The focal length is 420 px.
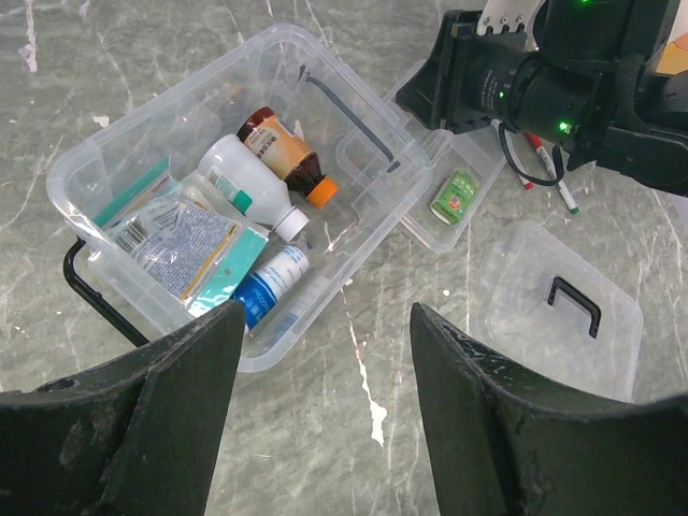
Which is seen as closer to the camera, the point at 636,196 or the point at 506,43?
the point at 506,43

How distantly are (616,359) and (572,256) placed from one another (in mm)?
136

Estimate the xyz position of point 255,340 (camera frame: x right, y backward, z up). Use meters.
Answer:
(-0.075, -0.360, -0.068)

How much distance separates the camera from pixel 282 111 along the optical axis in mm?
388

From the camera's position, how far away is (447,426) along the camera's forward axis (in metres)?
0.10

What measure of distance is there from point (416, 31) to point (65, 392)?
58.7cm

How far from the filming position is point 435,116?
392 mm

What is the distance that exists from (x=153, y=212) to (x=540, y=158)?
0.49 m

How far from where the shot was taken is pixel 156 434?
0.267 ft

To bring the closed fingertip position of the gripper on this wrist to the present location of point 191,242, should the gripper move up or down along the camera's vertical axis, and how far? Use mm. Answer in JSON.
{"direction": "up", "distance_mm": 32}

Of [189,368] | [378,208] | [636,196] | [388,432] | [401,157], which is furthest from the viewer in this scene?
[636,196]

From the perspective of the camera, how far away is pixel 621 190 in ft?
2.02

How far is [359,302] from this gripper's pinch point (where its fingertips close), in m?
0.26

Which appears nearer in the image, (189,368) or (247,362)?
(189,368)

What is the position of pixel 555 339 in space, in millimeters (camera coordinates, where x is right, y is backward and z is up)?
(247, -486, -91)

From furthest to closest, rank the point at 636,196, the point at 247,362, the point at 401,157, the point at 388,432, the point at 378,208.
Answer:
1. the point at 636,196
2. the point at 378,208
3. the point at 388,432
4. the point at 401,157
5. the point at 247,362

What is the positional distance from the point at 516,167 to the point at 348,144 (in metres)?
0.26

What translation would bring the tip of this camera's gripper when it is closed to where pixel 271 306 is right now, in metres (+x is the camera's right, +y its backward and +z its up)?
(-0.060, -0.196, -0.019)

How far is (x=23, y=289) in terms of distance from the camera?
1.004ft

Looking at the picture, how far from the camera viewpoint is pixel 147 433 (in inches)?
3.06

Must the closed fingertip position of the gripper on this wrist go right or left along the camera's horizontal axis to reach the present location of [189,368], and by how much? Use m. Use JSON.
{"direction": "left", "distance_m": 0.037}

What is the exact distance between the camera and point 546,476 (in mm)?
56

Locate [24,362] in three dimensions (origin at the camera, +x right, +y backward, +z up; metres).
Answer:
(-0.226, -0.295, -0.072)

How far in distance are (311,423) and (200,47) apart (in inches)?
14.69

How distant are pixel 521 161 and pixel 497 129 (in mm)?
53

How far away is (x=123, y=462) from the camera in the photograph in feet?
0.23

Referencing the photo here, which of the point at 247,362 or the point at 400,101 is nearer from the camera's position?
the point at 247,362
